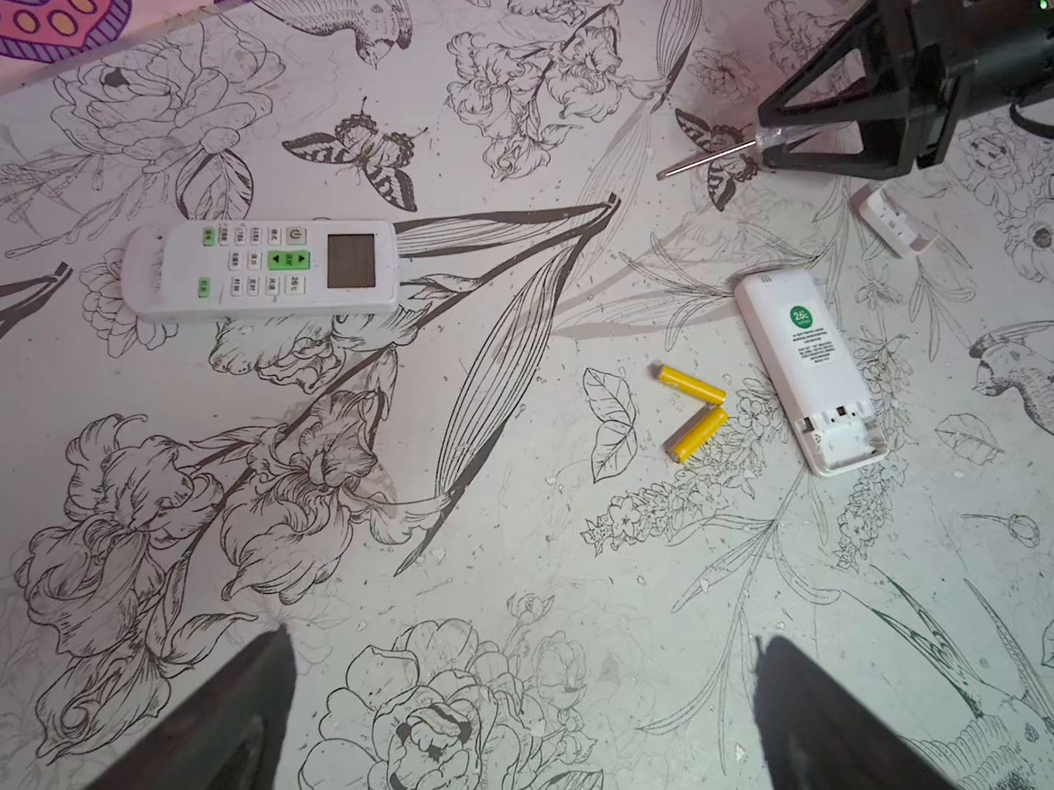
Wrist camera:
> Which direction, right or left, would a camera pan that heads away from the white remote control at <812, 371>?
left
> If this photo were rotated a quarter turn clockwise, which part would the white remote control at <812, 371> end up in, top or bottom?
bottom
